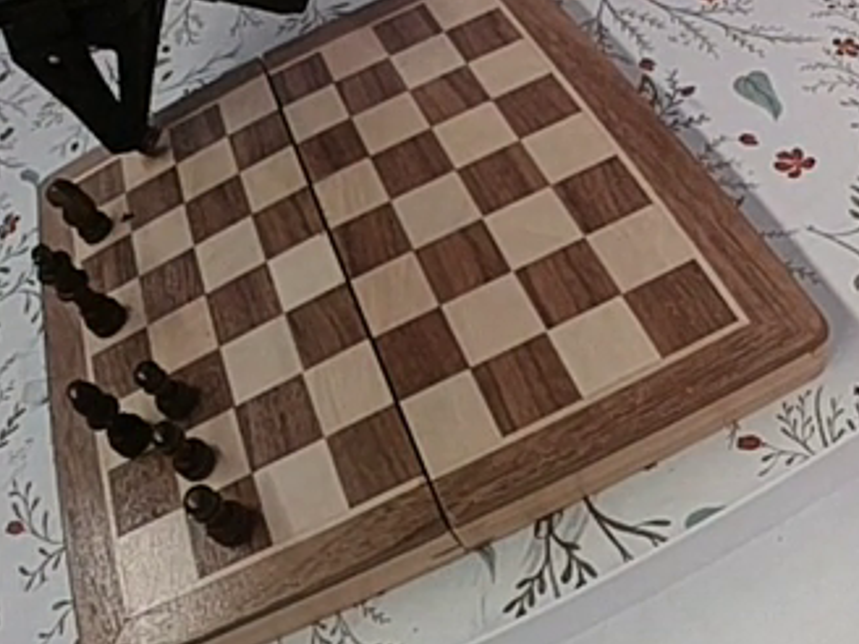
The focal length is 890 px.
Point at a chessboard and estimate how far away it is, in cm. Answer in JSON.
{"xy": [449, 291], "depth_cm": 33.2}
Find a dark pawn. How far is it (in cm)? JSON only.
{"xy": [176, 401], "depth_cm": 33.1}
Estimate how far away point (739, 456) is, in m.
0.290
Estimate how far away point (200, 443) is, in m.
0.316
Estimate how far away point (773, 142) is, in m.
0.359
